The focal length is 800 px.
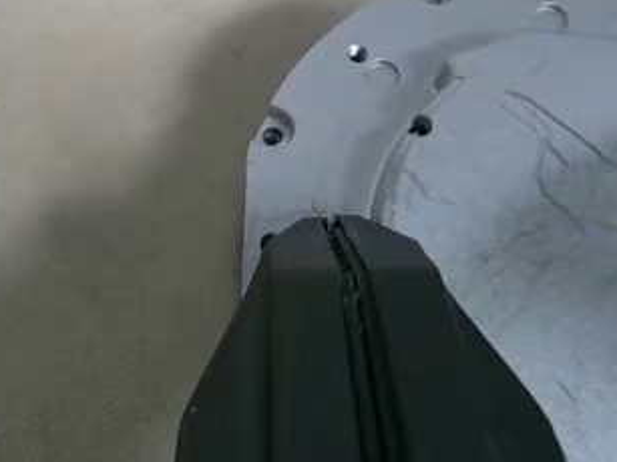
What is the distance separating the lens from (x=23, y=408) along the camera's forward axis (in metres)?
0.112

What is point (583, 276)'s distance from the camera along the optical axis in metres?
0.105

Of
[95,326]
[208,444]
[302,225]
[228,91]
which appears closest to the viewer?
[208,444]

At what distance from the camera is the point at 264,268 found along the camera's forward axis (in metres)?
0.082

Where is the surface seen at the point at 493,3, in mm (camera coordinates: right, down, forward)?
(28, -35, 119)

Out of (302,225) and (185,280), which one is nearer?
(302,225)

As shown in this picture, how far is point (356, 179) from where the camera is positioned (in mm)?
106

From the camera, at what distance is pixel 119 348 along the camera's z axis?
0.391ft

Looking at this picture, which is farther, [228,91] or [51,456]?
[228,91]

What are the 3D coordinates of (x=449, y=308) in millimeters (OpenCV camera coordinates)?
(13, 7, 73)

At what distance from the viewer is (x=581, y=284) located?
104mm

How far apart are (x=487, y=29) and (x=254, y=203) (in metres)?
0.045

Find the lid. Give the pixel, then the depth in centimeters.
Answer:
[605, 274], 10.5 centimeters

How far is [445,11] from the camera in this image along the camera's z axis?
0.118 metres

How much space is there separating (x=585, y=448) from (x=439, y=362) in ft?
0.141

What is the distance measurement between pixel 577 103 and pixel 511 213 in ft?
0.067

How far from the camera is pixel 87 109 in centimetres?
12.8
